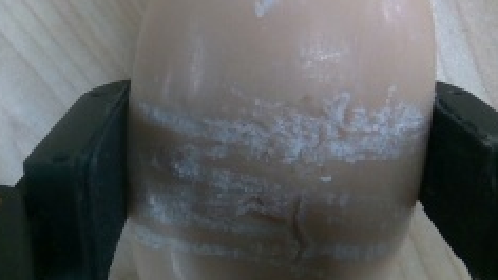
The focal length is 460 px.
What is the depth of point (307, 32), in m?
0.07
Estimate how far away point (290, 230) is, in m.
0.07
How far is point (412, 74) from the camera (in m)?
0.07
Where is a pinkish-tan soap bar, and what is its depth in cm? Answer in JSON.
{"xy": [281, 104], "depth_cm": 6.5}
